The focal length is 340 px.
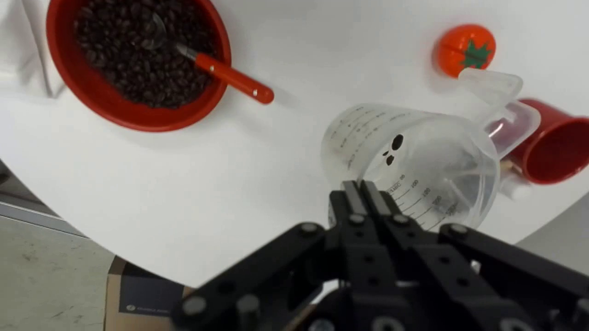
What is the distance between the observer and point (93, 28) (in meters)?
0.325

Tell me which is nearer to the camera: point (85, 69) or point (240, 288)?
point (240, 288)

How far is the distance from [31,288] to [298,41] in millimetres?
1859

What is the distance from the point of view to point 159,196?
0.468m

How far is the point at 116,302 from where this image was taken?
87.2 cm

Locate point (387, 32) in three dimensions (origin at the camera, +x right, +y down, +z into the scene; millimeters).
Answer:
(103, -150, 376)

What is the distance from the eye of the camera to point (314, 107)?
16.42 inches

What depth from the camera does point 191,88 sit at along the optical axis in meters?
0.363

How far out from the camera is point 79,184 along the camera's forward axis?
44.7 cm

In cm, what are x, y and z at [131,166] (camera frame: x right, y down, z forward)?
(-21.2, -0.1, 43.9)

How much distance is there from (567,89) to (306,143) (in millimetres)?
341

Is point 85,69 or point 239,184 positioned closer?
point 85,69

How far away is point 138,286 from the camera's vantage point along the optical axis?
33.51 inches

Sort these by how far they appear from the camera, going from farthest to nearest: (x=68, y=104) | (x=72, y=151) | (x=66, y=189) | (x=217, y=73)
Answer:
(x=66, y=189) → (x=72, y=151) → (x=68, y=104) → (x=217, y=73)

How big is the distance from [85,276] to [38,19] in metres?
1.573

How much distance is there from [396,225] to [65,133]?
0.426 meters

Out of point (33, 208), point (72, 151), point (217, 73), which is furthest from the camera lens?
point (33, 208)

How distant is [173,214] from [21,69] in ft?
0.801

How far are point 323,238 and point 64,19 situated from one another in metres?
0.328

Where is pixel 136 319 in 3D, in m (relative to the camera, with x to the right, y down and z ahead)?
(-0.428, 0.414, 0.915)

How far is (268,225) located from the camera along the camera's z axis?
0.515 metres

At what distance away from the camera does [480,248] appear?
0.112m

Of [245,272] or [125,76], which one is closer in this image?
[245,272]
